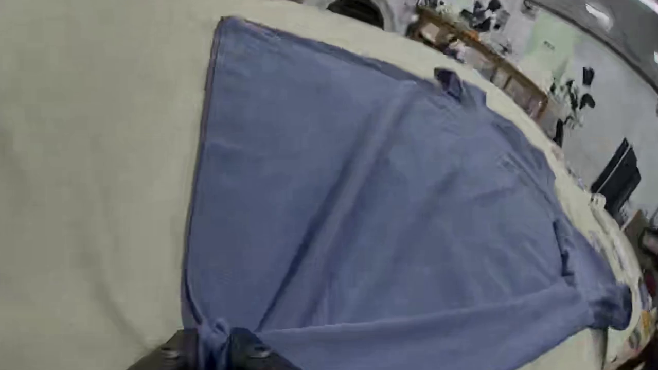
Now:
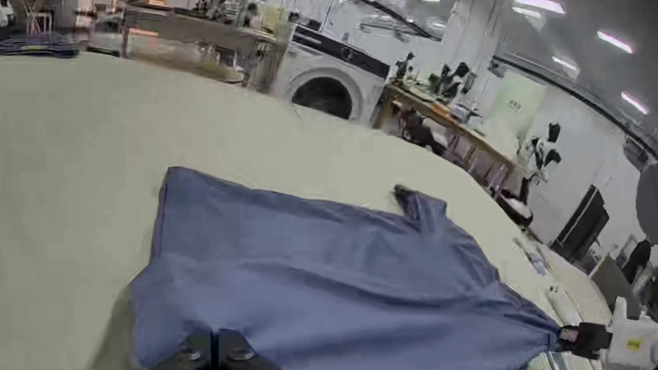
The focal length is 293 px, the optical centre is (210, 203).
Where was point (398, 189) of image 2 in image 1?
[439, 70]
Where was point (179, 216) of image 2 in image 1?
[234, 46]
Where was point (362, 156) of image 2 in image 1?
[399, 50]
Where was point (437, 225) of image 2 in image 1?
[479, 105]
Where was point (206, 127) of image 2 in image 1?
[245, 10]
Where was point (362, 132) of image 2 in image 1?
[397, 38]
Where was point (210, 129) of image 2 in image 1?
[249, 11]
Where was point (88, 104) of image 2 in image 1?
out of view
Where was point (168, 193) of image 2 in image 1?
[220, 33]
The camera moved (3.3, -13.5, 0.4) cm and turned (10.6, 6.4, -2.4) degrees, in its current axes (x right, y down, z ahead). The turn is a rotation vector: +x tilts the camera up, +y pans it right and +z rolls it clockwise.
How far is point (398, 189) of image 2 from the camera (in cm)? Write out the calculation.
Match in image 1: (439, 70)
Lens distortion: too large to triangulate
Depth ≈ 54.0 cm
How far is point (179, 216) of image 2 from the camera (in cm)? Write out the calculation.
Match in image 1: (234, 46)
Lens distortion: too large to triangulate
Depth ≈ 32.9 cm
